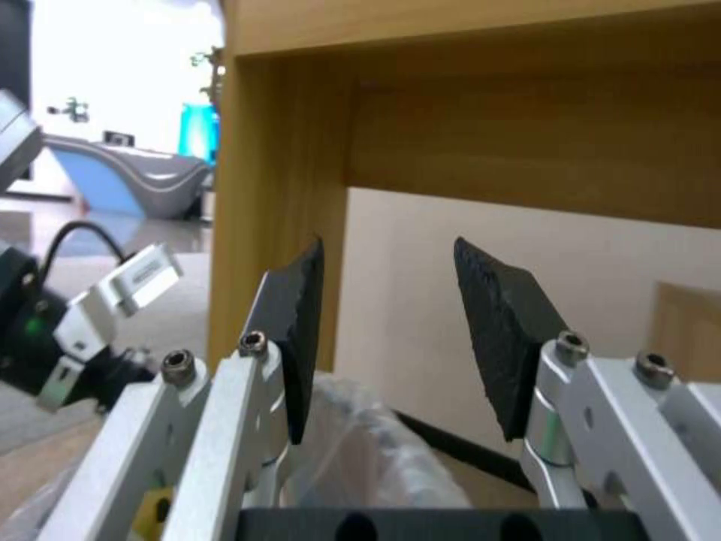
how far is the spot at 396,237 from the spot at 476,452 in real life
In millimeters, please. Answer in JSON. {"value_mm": 504}
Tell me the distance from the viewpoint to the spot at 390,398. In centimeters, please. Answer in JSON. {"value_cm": 111.3}
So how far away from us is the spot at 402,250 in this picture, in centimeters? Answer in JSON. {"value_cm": 107.9}
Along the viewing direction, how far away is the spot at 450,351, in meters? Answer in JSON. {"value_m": 1.025}
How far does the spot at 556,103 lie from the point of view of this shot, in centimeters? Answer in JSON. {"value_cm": 62.3}
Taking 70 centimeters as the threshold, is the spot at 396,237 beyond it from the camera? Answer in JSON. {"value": true}
